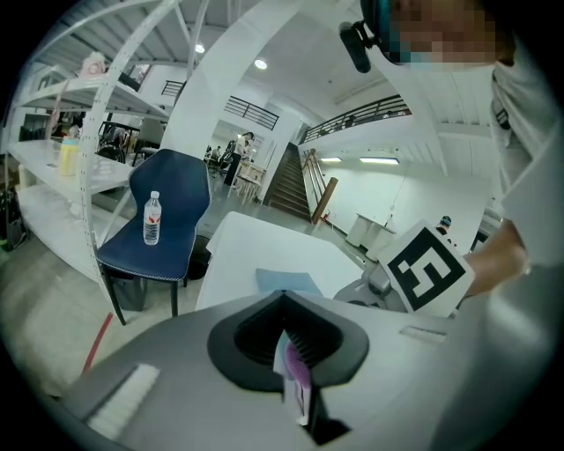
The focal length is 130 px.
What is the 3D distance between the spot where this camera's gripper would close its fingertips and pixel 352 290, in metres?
0.100

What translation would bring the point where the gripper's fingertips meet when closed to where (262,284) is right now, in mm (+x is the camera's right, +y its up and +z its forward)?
(-49, -65, 137)

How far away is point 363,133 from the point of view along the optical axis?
251.3 cm

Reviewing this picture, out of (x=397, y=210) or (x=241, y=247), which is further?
(x=397, y=210)

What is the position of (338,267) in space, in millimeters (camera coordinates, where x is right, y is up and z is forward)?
(218, -167, 486)

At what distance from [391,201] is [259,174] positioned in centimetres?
317.0

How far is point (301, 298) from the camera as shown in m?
0.087

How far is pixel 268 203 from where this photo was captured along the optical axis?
2.859 m

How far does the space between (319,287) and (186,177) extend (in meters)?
0.760

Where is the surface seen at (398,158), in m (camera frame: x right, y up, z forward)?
(2.813, 1.601, 2.436)

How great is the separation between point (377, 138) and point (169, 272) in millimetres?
3865

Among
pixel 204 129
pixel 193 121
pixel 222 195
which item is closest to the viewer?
pixel 193 121

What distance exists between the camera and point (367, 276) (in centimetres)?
14.2

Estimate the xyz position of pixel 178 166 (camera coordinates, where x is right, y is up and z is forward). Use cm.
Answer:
(-53.9, 30.3, 55.1)

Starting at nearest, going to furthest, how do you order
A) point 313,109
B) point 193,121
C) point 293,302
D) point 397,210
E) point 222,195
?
1. point 293,302
2. point 193,121
3. point 222,195
4. point 397,210
5. point 313,109

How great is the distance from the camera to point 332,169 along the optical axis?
14.615 ft

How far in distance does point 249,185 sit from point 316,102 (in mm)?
5277

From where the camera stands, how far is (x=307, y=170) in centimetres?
431.1

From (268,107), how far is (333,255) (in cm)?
684.7

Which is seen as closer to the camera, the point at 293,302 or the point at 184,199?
the point at 293,302

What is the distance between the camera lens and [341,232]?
3730mm

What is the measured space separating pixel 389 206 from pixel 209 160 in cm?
553.6

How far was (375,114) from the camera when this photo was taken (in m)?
2.209

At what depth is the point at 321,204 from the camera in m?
3.172

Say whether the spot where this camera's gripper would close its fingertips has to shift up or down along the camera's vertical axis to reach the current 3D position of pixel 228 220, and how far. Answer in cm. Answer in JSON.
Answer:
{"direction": "up", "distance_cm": 6.8}

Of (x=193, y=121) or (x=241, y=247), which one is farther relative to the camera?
(x=193, y=121)

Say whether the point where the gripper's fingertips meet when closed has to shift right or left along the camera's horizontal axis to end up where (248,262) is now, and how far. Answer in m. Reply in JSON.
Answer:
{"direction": "left", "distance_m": 0.087}
